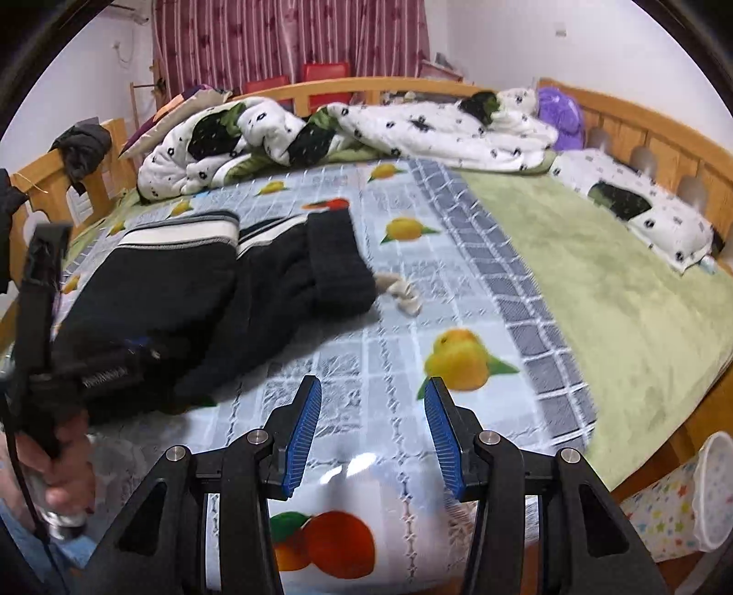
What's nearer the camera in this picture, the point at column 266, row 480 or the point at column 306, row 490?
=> The point at column 266, row 480
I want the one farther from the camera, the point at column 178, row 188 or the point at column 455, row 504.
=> The point at column 178, row 188
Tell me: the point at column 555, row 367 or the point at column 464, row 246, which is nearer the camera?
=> The point at column 555, row 367
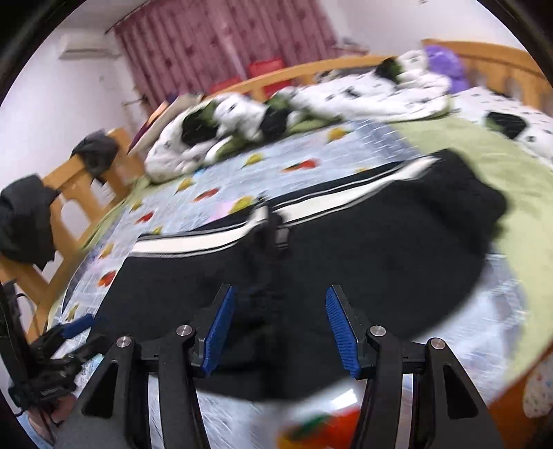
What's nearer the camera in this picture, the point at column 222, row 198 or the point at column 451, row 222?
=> The point at column 451, row 222
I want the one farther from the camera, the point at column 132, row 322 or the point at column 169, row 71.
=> The point at column 169, row 71
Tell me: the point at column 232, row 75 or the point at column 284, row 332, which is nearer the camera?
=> The point at column 284, row 332
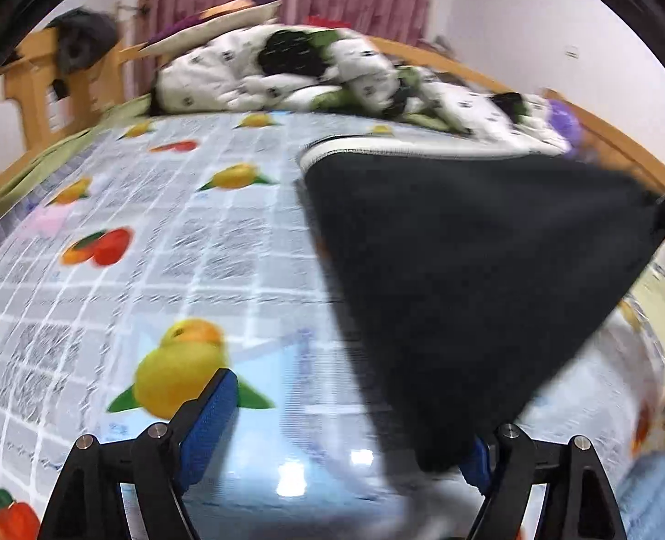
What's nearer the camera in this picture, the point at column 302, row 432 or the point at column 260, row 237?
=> The point at column 302, row 432
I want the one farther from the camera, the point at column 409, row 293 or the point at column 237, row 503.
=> The point at column 409, row 293
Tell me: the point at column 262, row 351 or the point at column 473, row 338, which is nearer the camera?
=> The point at column 473, row 338
